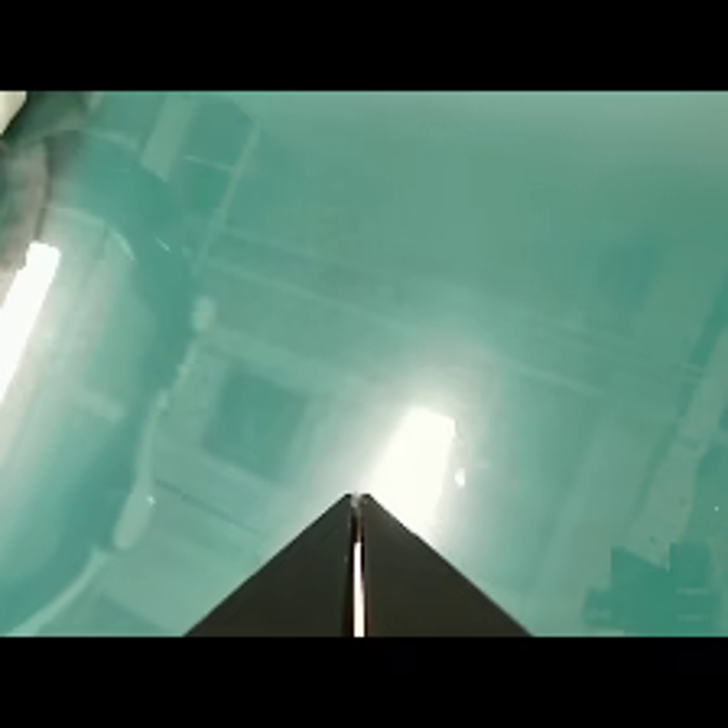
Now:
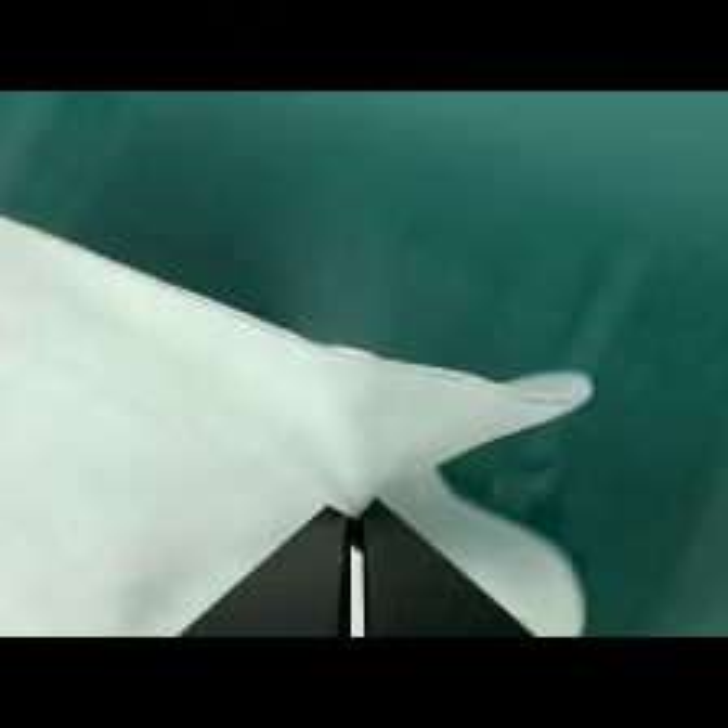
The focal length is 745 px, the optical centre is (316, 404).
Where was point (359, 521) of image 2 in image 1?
on the gripper
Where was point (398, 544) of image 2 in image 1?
on the gripper
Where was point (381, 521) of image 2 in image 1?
on the gripper
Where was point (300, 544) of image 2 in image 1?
on the gripper
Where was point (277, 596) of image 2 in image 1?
on the gripper
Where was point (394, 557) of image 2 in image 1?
on the gripper
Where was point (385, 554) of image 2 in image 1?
on the gripper
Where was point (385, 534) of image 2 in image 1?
on the gripper
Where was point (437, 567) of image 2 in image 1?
on the gripper
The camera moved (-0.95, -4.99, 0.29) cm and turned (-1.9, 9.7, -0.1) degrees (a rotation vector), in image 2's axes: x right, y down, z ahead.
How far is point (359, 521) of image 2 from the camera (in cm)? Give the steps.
Match in image 1: it moves with the camera, so can't triangulate
Depth: about 15.1 cm
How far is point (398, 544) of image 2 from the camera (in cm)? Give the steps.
Match in image 1: it moves with the camera, so can't triangulate
Depth: about 13.8 cm
